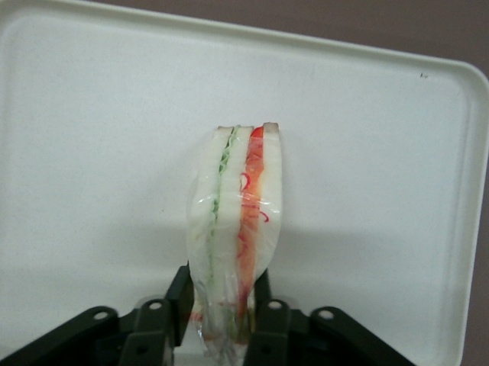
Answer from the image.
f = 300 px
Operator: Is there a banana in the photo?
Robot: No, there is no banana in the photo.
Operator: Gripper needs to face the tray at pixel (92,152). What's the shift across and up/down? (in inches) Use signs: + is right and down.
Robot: -3.9, -2.7
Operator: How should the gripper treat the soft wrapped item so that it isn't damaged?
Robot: Grip it gently with light, even pressure so that it doesn't get squashed.
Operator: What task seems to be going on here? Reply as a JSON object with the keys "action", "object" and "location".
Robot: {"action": "picking up or placing", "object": "wrapped sandwich", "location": "white tray"}
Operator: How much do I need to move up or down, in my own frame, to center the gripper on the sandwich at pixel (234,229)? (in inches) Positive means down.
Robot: -1.5
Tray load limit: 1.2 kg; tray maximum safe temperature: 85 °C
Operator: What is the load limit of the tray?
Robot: The load limit of the tray is 1.2 kg.
